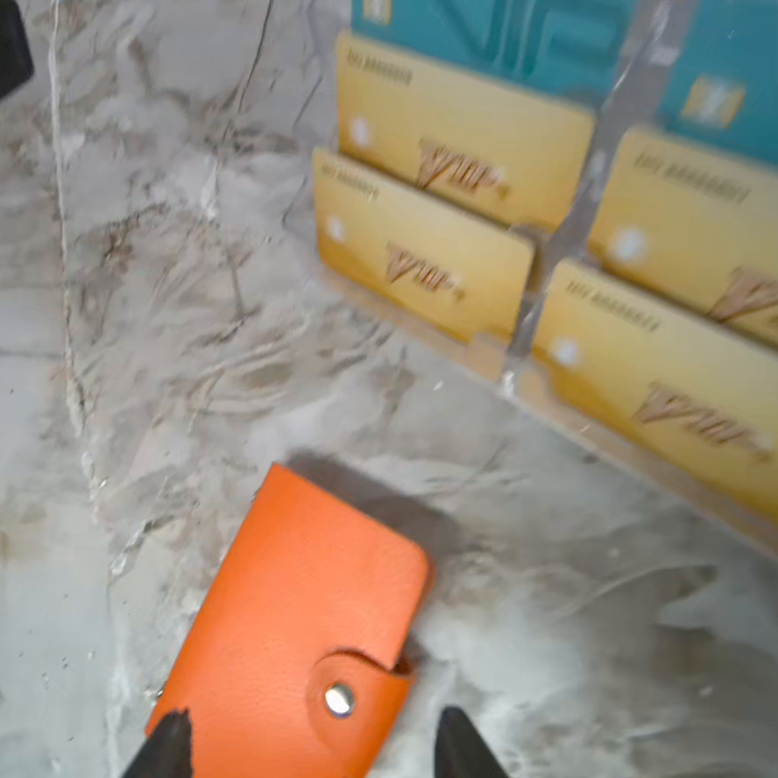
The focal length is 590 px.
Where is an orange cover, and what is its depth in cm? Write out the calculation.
Pixel: (311, 603)
Endpoints: (193, 624), (392, 724)
Apparent size = √((392 − 193)² + (724 − 624)²) = 223 px
Actual size ≈ 7.4 cm
Distance = focal length × actual size ÷ apparent size = 590 × 7.4 ÷ 223 = 19.6 cm
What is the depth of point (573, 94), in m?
0.15
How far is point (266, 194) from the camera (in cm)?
27.0
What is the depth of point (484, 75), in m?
0.16
